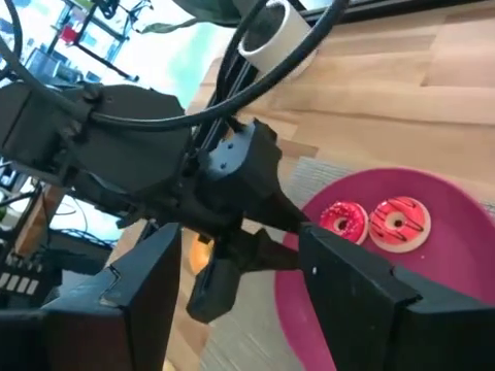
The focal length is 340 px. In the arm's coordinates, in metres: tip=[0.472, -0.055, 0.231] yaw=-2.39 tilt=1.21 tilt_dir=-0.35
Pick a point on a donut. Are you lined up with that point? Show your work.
Donut: pixel (400, 223)
Where the gripper would land, going straight down: (489, 338)
Gap right in the picture: about -0.020 m
Gap up in the picture: about 0.090 m
Picture right, in the arm's axes = (cos(yaw), sin(yaw)) = (cos(-2.39), sin(-2.39)) = (-0.731, -0.683)
Picture up, in the arm's axes = (-sin(yaw), cos(yaw)) = (0.683, -0.731)
Move = gap right * picture right + gap up * picture up = -0.020 * (-0.731, -0.683) + 0.090 * (0.683, -0.731) = (0.076, -0.052) m
New position = tip + move = (0.472, -0.055) + (0.076, -0.052) = (0.548, -0.107) m
Length of the move = sqrt(0.076^2 + (-0.052)^2) = 0.092 m
Lined up (within 0.02 m)? 0.092 >= 0.02, so no
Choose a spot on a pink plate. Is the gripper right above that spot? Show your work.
Pink plate: pixel (462, 258)
Where the gripper would land, going straight down: (489, 338)
Gap right in the picture: about 0.007 m, ignoring height (the point only appears left of the landing spot because of the viewpoint)
Gap up in the picture: about 0.053 m
Picture right, in the arm's axes = (cos(yaw), sin(yaw)) = (cos(-2.39), sin(-2.39)) = (-0.731, -0.683)
Picture up, in the arm's axes = (-sin(yaw), cos(yaw)) = (0.683, -0.731)
Move = gap right * picture right + gap up * picture up = 0.007 * (-0.731, -0.683) + 0.053 * (0.683, -0.731) = (0.031, -0.044) m
New position = tip + move = (0.472, -0.055) + (0.031, -0.044) = (0.503, -0.099) m
Length of the move = sqrt(0.031^2 + (-0.044)^2) = 0.054 m
Lined up (within 0.02 m)? 0.054 >= 0.02, so no
